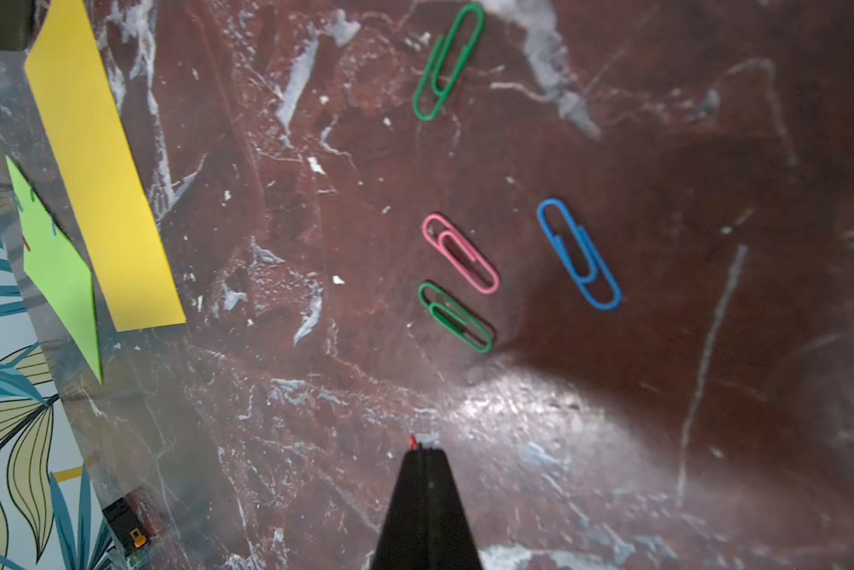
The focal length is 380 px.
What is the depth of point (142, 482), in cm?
40.5
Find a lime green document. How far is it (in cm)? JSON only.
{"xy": [54, 264], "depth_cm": 40.6}
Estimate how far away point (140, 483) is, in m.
0.411
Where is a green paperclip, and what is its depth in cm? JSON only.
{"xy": [433, 72], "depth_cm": 10.3}
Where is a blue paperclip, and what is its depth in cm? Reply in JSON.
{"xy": [596, 266], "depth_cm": 9.0}
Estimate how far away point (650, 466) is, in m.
0.094
